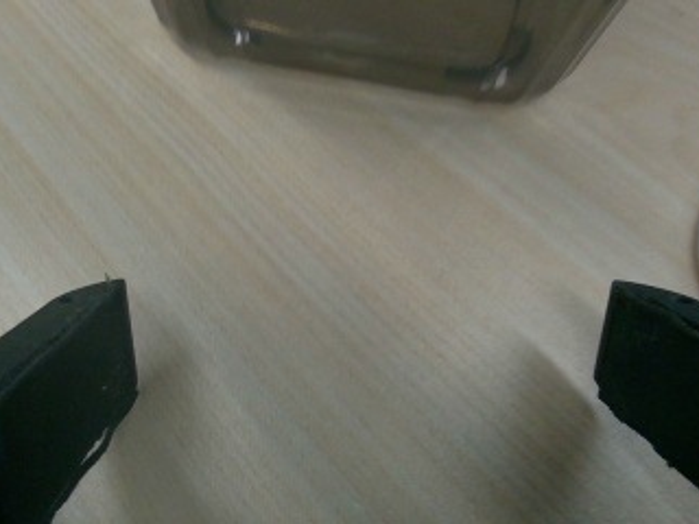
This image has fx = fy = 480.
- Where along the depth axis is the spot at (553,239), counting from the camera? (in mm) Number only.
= 121
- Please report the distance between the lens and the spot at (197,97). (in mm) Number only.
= 134
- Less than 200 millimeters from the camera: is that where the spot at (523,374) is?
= Yes.
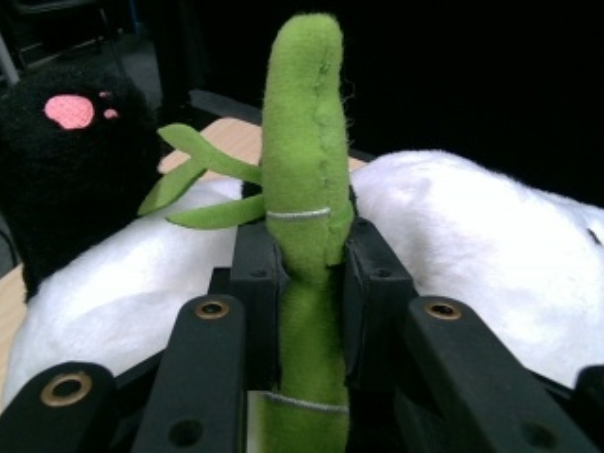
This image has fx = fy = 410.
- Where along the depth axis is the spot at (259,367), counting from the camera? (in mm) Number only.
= 78
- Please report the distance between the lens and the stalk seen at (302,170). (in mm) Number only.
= 87
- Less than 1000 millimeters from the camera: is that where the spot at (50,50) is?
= No.
